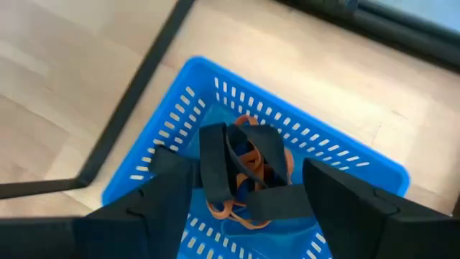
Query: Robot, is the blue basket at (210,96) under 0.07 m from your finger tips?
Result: No
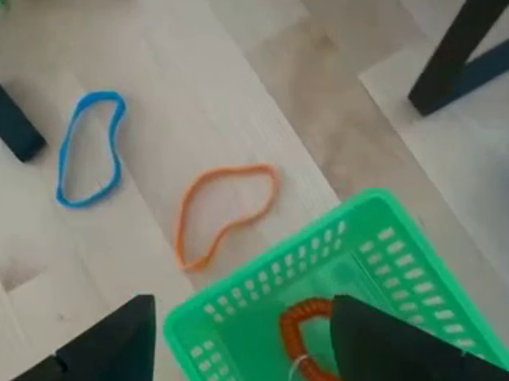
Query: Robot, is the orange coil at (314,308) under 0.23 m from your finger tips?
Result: Yes
